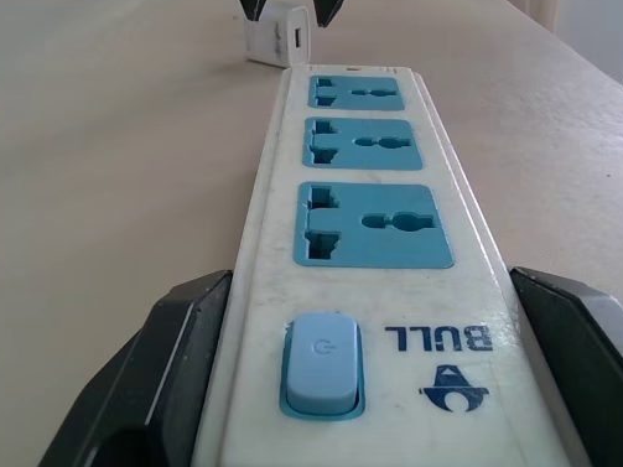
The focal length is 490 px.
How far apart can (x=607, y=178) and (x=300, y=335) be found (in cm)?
17.1

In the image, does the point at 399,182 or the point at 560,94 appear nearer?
the point at 399,182

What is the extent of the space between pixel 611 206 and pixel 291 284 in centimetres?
14.3

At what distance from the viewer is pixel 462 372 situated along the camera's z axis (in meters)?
0.075

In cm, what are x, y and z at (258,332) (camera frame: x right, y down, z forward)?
(-0.9, 1.7, 8.2)

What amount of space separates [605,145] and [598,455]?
0.192m

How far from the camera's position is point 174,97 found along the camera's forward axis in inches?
10.91

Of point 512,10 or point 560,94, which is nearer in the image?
point 560,94

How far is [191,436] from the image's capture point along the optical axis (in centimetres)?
6.8

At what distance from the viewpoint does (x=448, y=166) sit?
0.445 feet

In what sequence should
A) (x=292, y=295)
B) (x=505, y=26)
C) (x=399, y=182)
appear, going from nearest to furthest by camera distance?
(x=292, y=295)
(x=399, y=182)
(x=505, y=26)

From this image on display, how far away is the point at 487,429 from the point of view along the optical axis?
6.7 cm

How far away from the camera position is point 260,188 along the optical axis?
5.12 inches

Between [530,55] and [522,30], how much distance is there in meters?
0.062

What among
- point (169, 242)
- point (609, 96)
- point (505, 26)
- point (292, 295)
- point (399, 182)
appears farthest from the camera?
point (505, 26)

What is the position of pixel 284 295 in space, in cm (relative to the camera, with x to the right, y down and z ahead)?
(-0.5, 1.1, 9.0)

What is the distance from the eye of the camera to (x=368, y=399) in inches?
2.81

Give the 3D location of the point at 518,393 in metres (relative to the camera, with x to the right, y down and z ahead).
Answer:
(0.031, 0.024, 0.072)

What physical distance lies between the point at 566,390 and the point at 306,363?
40 mm

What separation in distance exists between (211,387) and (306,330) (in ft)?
0.057

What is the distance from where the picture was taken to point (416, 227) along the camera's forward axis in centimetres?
11.4

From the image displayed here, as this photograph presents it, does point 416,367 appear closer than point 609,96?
Yes

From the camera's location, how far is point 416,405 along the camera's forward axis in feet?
0.231
